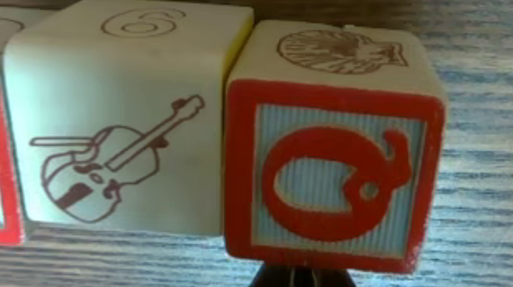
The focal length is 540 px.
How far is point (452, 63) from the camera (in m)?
0.100
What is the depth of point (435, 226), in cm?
11.2
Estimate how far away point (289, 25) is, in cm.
9.4
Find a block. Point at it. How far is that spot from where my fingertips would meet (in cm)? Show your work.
Where the fingertips would meet: pixel (299, 271), depth ≈ 9.5 cm
Block: pixel (336, 95), depth ≈ 7.0 cm
Ahead = object depth − fingertip depth = 7.0 − 9.5 = -2.5 cm
Right of the fingertips ≈ 0.5 cm
Down from the fingertips ≈ -3.2 cm
Distance = √(ahead² + right² + down²) = √((-2.5)² + 0.5² + (-3.2)²) = 4.1 cm
